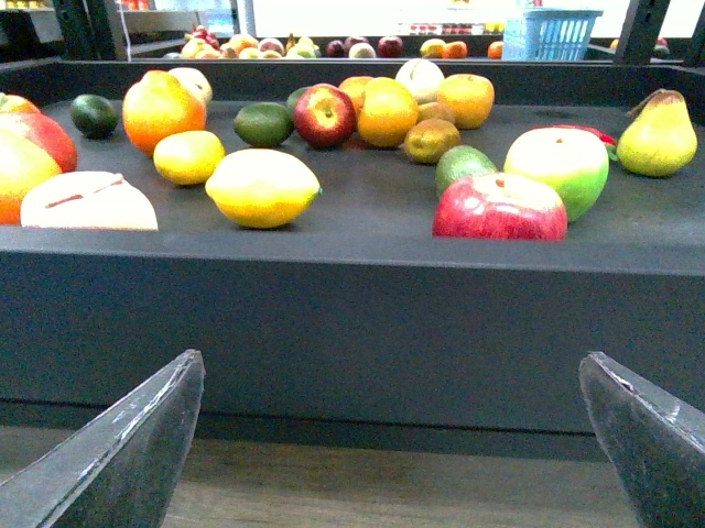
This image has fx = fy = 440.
> From the viewpoint of someone looking back toward the camera, is the lemon left of the red apple?
No.
> Counting the lemon and the red apple, how many lie further left in the image than the red apple: one or none?
One.
